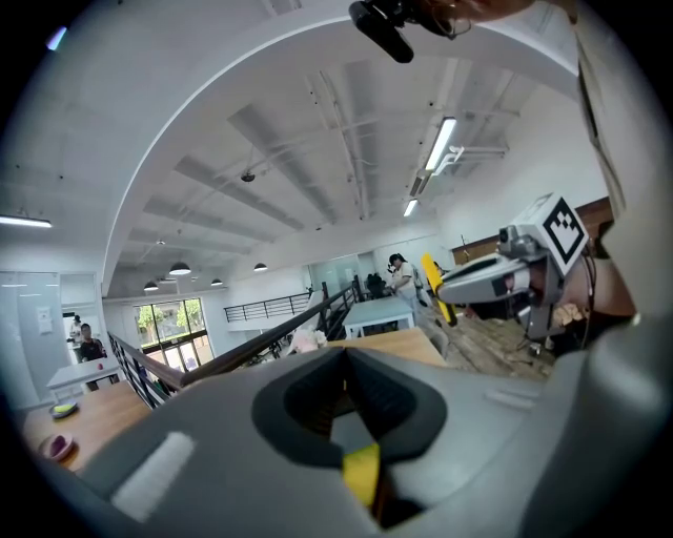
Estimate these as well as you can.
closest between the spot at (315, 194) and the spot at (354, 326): the spot at (354, 326)
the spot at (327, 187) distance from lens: 12.7 ft
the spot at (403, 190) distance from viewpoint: 14.3 ft
